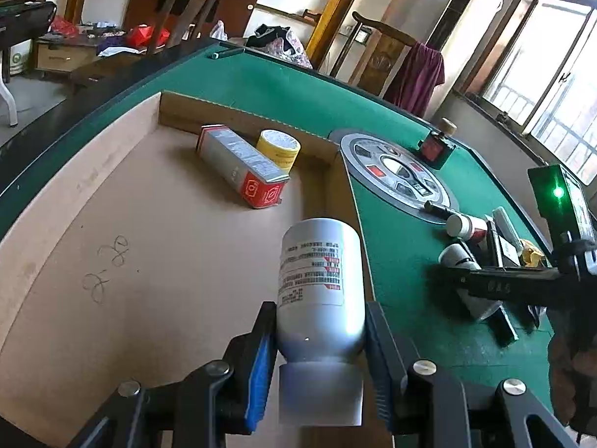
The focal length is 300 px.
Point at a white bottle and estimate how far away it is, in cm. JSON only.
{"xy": [320, 316], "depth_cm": 9.1}
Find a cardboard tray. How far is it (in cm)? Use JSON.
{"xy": [135, 265], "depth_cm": 15.4}
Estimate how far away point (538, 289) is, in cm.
16.2
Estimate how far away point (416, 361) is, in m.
0.078
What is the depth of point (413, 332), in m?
0.217
